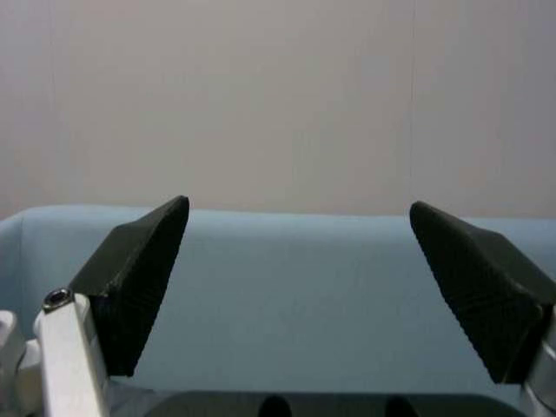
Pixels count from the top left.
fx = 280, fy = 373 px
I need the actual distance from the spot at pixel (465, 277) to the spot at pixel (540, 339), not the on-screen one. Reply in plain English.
It's about 0.023 m.
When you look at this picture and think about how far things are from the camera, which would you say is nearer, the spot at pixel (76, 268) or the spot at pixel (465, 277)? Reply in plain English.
The spot at pixel (465, 277) sits closer.
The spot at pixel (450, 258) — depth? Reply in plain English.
I'd say 0.101 m.
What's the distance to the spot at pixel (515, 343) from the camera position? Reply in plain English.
Its depth is about 0.075 m.
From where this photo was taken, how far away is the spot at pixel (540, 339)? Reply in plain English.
I'd estimate 0.073 m.
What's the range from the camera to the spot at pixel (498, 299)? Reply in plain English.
Approximately 0.081 m.
